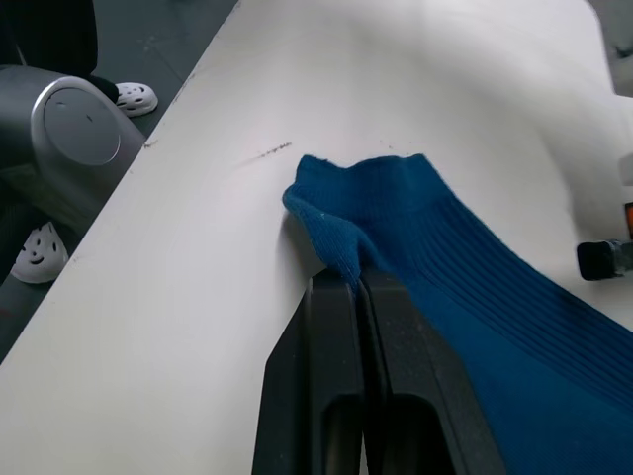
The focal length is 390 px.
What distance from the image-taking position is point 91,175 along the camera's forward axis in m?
0.271

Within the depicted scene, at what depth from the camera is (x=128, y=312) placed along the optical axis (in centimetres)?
10.1

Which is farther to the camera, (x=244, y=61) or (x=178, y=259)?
(x=244, y=61)

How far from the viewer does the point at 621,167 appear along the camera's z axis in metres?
0.166

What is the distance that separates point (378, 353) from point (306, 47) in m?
0.153

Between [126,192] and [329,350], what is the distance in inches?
3.44

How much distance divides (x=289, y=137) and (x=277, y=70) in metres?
0.038

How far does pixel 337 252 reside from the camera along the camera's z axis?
0.314 ft

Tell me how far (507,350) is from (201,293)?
3.53 inches

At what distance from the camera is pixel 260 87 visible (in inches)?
6.05

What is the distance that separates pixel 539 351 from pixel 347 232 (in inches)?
2.72

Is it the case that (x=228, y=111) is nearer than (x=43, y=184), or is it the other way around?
(x=228, y=111)

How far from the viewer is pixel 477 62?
0.200 meters

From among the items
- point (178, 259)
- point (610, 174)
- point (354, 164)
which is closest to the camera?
point (178, 259)

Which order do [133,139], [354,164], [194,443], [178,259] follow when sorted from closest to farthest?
[194,443] < [178,259] < [354,164] < [133,139]

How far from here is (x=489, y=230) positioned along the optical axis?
0.130 m

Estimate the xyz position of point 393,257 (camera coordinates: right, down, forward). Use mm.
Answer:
(24, 6, 117)

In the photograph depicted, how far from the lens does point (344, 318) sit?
6.9 centimetres

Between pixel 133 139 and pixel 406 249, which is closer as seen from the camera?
pixel 406 249

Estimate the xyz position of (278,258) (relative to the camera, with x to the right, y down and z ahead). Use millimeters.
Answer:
(-11, 6, 116)

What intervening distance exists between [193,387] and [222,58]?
0.126m

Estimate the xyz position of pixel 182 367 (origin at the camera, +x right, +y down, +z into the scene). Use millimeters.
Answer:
(-33, 33, 97)

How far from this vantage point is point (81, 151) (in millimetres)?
262
